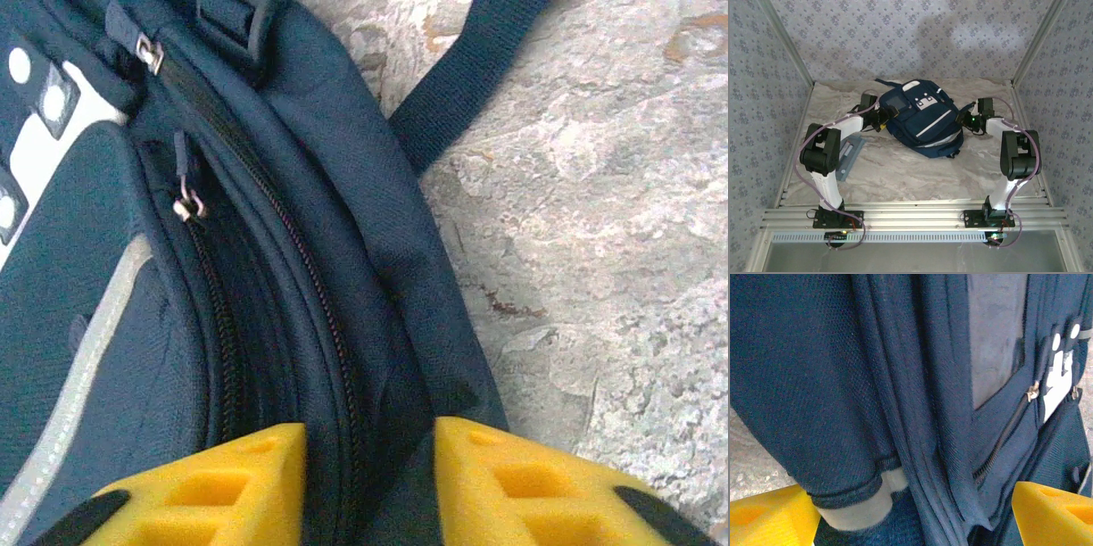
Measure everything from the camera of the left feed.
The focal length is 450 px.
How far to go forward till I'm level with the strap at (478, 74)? about 7.9 centimeters
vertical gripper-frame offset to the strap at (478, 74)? up by 6.9 centimeters
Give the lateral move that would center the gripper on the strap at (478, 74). right by 3.4 centimeters
